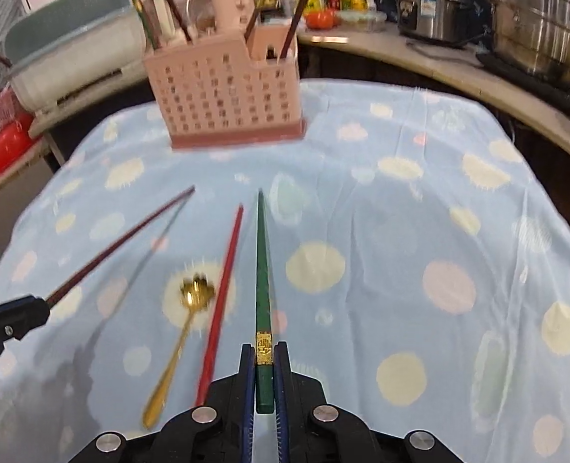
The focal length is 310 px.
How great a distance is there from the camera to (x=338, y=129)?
39.5cm

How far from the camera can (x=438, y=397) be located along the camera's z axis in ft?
0.517

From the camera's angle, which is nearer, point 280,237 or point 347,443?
point 347,443

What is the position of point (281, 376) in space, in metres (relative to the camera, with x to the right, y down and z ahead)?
(-0.001, 0.047, 0.093)

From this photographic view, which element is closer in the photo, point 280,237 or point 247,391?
point 247,391

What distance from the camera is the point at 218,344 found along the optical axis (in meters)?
0.200

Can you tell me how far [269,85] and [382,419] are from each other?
13.67 inches

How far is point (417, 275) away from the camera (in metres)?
0.225

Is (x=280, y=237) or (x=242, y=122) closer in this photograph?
(x=280, y=237)

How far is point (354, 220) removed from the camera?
10.76 inches

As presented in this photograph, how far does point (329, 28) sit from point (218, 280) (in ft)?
3.334

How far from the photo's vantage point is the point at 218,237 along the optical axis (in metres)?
0.277

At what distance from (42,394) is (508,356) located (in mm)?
365

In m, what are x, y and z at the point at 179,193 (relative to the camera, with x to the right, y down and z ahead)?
(-0.117, -0.044, 0.331)

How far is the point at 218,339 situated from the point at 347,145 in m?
0.274

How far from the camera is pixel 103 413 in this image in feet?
0.533

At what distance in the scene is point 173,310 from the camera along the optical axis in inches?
8.83
